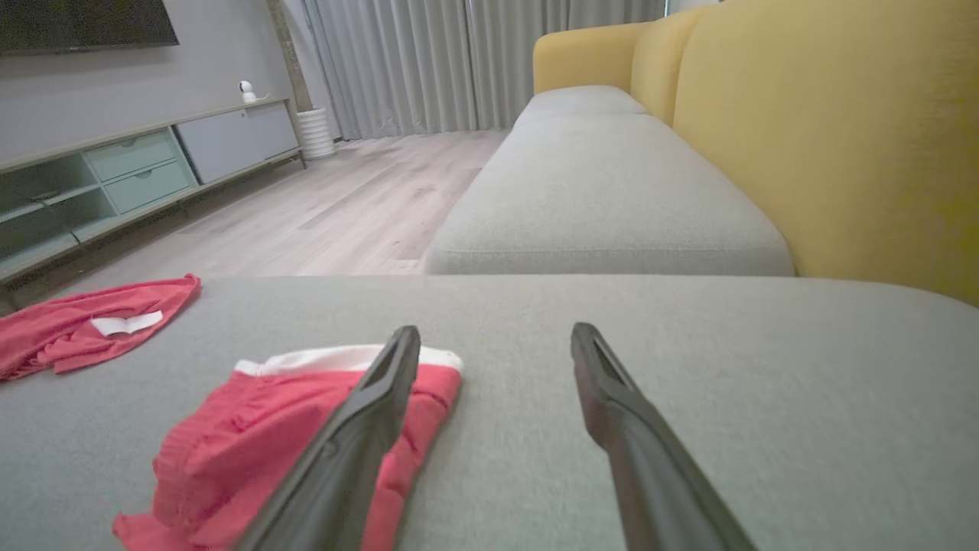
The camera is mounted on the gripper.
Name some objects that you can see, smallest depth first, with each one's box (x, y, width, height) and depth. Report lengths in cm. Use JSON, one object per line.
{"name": "red cloth garment", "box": [112, 345, 350, 206], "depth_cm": 17.7}
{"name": "yellow and gray sofa", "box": [427, 0, 552, 305], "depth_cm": 49.6}
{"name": "TV cabinet", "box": [0, 99, 305, 192], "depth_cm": 215.1}
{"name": "white plant pot", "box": [297, 109, 39, 51], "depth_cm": 306.4}
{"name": "gray curtain", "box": [304, 0, 361, 139], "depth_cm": 341.5}

